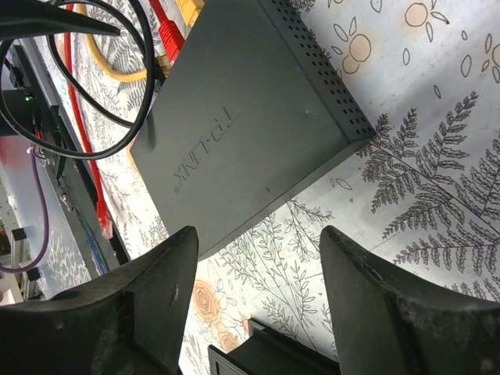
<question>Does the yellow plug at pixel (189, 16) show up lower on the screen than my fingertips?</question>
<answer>No.</answer>
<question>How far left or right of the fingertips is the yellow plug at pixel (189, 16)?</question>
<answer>Roughly 3.8cm left.</answer>
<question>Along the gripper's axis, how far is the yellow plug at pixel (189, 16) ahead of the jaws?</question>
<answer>Roughly 11.1cm.</answer>
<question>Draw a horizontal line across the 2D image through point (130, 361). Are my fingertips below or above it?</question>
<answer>In the 2D image, the fingertips are above point (130, 361).</answer>
